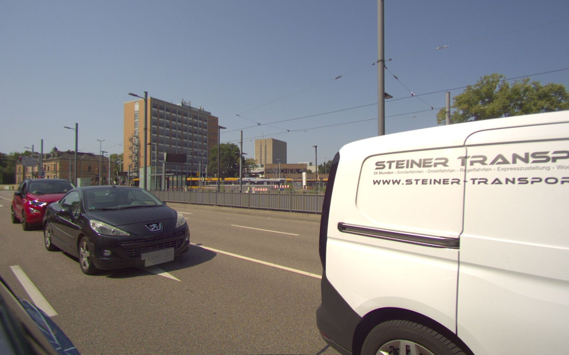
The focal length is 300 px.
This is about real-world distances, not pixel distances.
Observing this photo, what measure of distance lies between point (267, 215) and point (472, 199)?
1267 cm

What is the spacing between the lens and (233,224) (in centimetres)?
1105

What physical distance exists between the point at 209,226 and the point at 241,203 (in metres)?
5.47

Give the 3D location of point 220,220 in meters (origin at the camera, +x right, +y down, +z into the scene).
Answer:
(-2.55, 1.83, 12.64)

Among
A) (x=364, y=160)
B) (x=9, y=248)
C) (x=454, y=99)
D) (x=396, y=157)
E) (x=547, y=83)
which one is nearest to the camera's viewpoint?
(x=547, y=83)

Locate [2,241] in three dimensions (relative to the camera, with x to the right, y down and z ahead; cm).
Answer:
(-720, 164, 767)

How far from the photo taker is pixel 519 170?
1440 millimetres

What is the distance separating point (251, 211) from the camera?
15.0 meters

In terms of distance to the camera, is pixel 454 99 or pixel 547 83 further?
pixel 454 99

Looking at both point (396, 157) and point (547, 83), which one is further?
point (396, 157)

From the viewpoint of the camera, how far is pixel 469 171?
158 cm

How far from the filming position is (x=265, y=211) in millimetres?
14606

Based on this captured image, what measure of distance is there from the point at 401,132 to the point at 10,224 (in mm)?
14233

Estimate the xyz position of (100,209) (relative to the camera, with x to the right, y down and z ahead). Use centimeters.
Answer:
(-374, 67, 615)

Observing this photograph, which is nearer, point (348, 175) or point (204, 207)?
point (348, 175)

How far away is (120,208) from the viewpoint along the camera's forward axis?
519 cm

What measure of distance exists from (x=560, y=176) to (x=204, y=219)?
12475 millimetres

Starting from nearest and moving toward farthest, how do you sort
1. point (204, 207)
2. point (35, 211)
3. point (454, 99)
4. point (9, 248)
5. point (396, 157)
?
1. point (454, 99)
2. point (396, 157)
3. point (9, 248)
4. point (35, 211)
5. point (204, 207)

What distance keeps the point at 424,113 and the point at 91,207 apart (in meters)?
6.48

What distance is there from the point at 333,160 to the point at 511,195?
105cm

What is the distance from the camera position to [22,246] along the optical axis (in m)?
6.97

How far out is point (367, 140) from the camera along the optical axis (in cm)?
205

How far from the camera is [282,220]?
12.8 m
